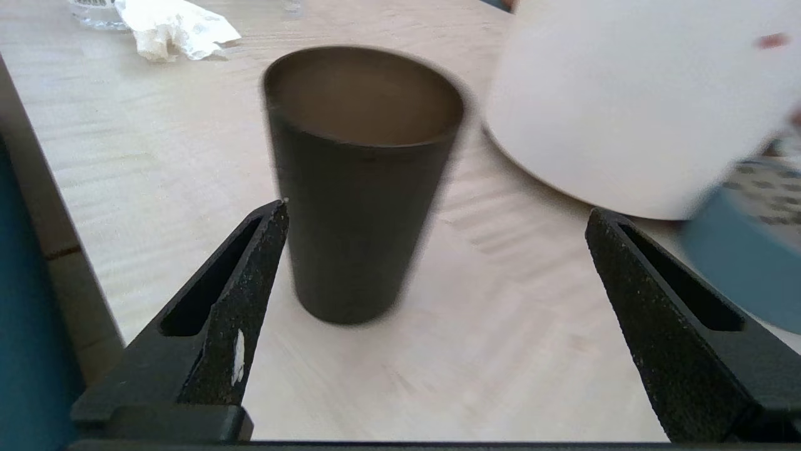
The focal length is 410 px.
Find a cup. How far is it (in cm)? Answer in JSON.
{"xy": [357, 207], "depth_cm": 15.3}
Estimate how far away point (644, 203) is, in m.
0.31
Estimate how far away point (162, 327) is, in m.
0.08
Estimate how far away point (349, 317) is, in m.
0.21
